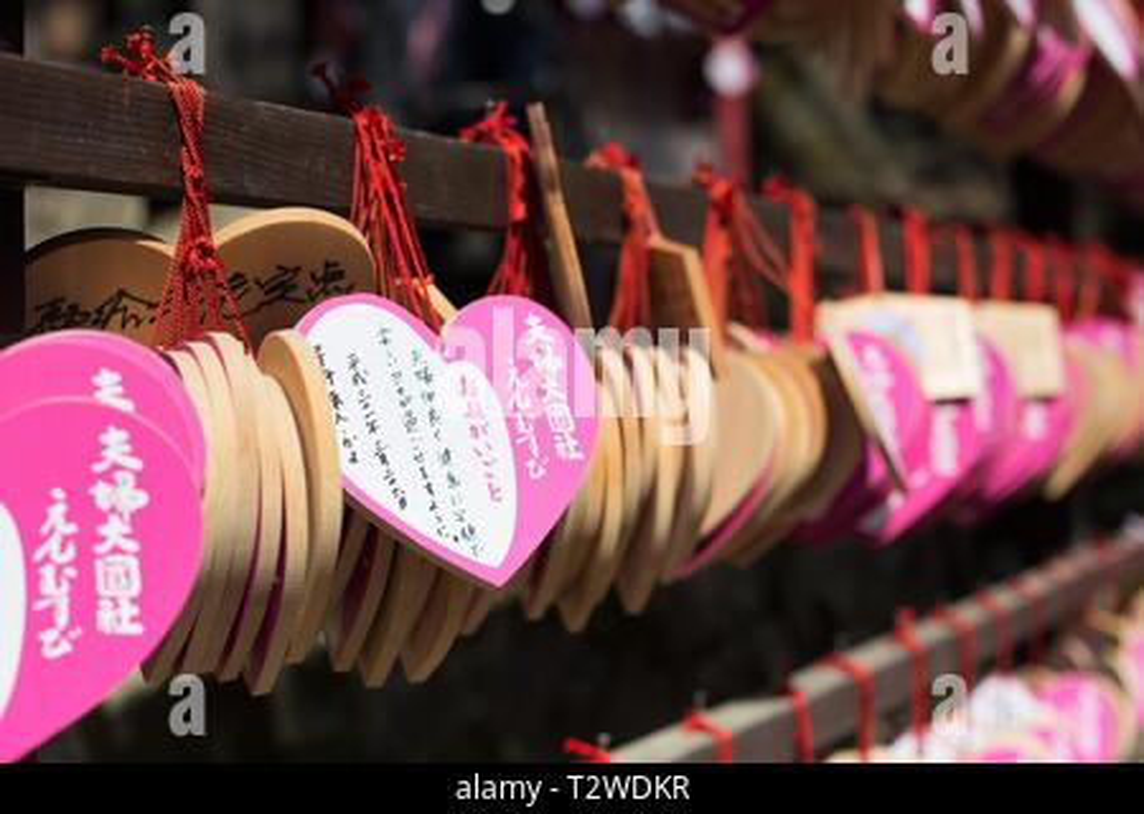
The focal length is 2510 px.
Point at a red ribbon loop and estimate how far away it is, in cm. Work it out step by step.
Pixel: (194, 242)
Opposite edges: (146, 29), (204, 326)
Span in pixels = √((204 − 146)² + (326 − 29)²) = 303 px
Real span ≈ 9.3 cm
Distance from the camera = focal length × real span ÷ span in pixels = 2510 × 9.3 ÷ 303 = 77.0 cm
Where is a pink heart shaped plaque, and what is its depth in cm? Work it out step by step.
Pixel: (458, 423)
Opposite edges: (326, 301), (558, 517)
Span in pixels = √((558 − 326)² + (517 − 301)²) = 317 px
Real span ≈ 9.8 cm
Distance from the camera = focal length × real span ÷ span in pixels = 2510 × 9.8 ÷ 317 = 77.6 cm
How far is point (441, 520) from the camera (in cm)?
75.6
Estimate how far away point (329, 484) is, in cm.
73.0
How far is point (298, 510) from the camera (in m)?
0.73
